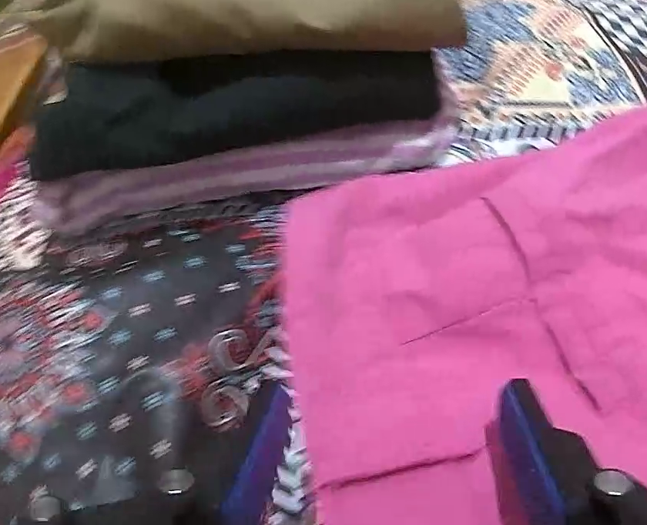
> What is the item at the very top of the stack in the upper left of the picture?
A folded khaki cloth
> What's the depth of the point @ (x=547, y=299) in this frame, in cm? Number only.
15.5
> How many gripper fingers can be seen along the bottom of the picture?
Two
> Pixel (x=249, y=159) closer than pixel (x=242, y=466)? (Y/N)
N.
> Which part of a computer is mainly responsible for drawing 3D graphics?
The graphics card (GPU)
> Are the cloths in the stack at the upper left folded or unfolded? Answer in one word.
Folded
